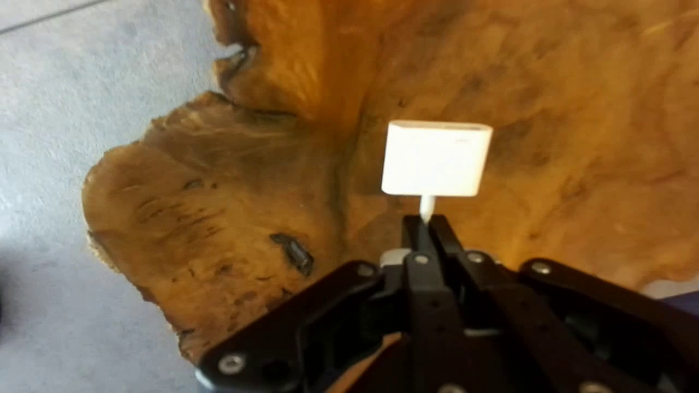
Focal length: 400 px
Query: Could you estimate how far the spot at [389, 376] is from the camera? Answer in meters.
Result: 0.084m from the camera.
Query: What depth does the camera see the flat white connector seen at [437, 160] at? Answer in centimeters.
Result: The flat white connector seen at [437, 160] sits about 13.9cm away.
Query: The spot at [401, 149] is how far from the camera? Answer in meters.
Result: I'd say 0.137m.
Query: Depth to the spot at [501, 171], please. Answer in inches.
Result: It's roughly 7.3in from the lens.
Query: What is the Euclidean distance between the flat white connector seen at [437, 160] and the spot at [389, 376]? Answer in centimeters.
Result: I'd say 7.8cm.
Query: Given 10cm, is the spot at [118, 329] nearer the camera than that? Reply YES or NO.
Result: NO.
